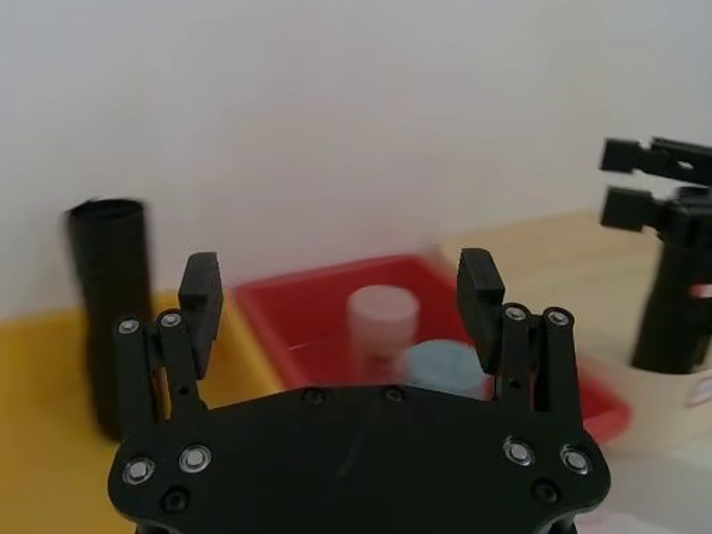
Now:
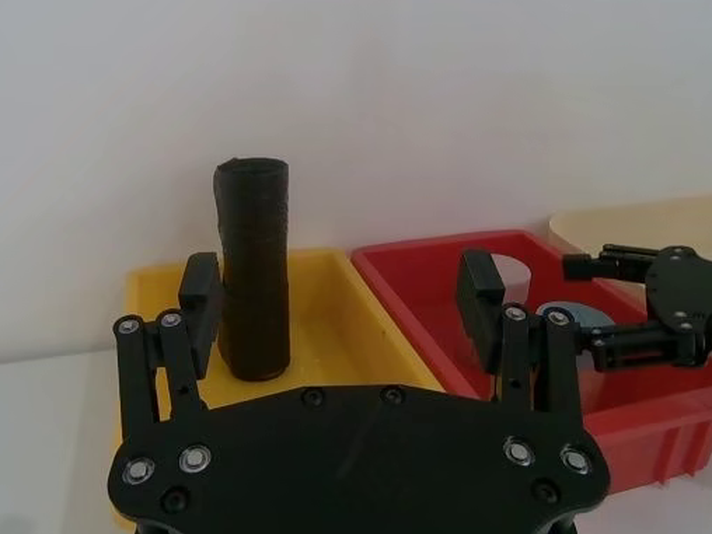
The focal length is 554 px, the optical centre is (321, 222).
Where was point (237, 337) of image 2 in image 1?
[101, 395]
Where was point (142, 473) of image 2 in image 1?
on the gripper
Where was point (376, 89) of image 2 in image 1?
[250, 117]
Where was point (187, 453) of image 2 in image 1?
on the gripper
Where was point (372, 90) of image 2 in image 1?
[246, 118]
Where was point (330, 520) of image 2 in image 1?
on the gripper
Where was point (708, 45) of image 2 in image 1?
[579, 70]
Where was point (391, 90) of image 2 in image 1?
[267, 118]
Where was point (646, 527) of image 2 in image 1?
out of view
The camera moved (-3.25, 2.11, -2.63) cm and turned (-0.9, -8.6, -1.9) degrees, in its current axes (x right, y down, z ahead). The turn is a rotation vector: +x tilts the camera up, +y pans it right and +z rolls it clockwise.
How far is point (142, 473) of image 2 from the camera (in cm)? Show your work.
Match in image 1: it moves with the camera, so can't triangulate
Depth by eye ≈ 10.5 cm
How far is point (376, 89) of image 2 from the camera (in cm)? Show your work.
Match in image 1: (250, 117)
Lens distortion: small
Without the rotation = (250, 117) rotated by (0.9, 8.6, 1.9) degrees = (337, 108)
Disparity in x = 337 − 376 = -39 px
Pixels from centre = 337 − 321 = 16 px
Depth = (focal length × move right − pixels from centre × move ahead) / disparity = (554 × (-3.25) − 16 × (-2.63)) / (-39) = (-1800.5 − (-42.08)) / (-39) = -1758.42 / (-39) = 45.1 cm
